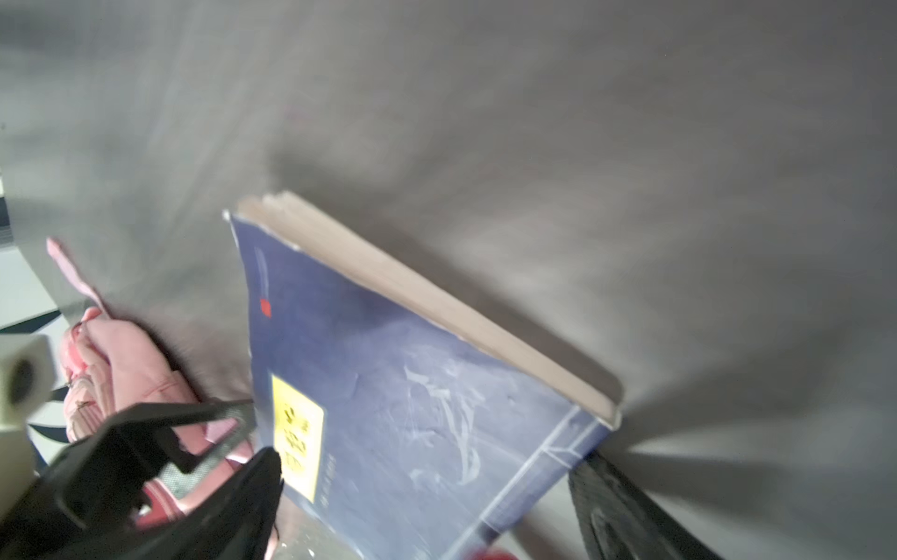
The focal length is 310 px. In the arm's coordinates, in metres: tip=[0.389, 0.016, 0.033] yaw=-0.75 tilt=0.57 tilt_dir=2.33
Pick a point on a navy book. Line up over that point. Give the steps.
Navy book: at (425, 424)
Spot straight below the gripper: (463, 446)
Offset right in the image ~ -0.013 m
Offset up in the image ~ 0.001 m
Image right, in the arm's axes = (cos(yaw), sin(yaw)) = (cos(-0.75), sin(-0.75)) = (0.732, -0.682)
Image up, in the arm's axes = (-sin(yaw), cos(yaw)) = (0.682, 0.732)
Move = offset right * image right + offset up * image up = -0.013 * (0.732, -0.682) + 0.001 * (0.682, 0.732) = (-0.009, 0.010) m
Goal = tip + move = (0.389, 0.016) + (-0.009, 0.010) = (0.380, 0.026) m
Length of the move = sqrt((-0.009)**2 + 0.010**2) = 0.013 m
Lined up before the move (within 0.02 m)? 0.013 < 0.02, so yes
